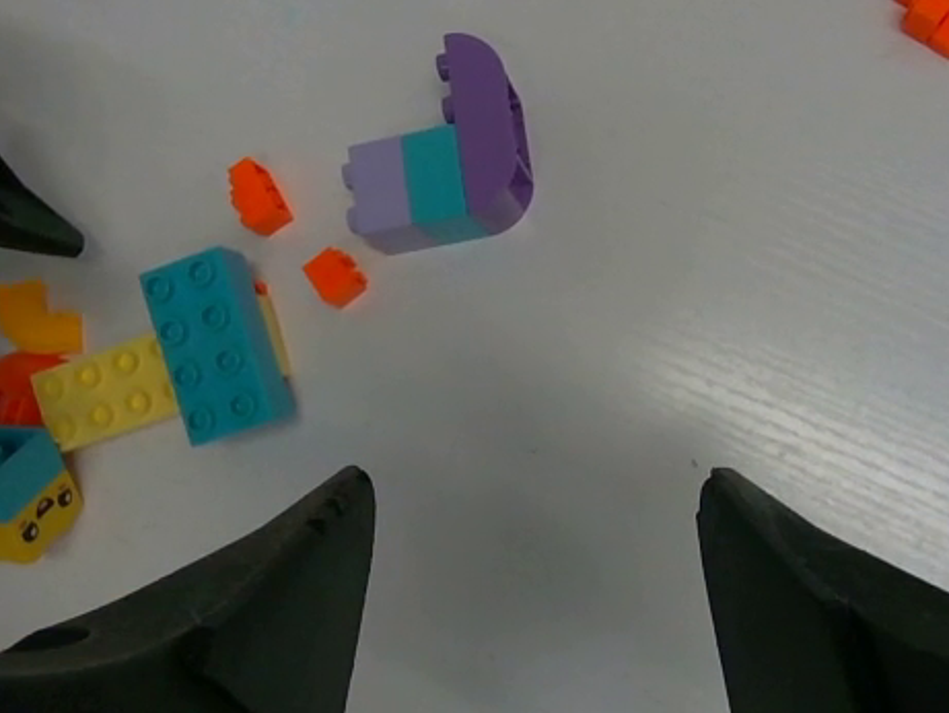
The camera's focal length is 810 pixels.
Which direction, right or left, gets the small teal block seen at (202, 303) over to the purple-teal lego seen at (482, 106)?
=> right
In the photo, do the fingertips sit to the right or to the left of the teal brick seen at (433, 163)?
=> right
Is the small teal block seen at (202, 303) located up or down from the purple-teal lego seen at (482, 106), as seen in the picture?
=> down
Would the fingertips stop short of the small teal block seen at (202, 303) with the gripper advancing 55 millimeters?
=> Yes.
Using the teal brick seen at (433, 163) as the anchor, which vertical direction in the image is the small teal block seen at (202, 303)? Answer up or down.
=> down
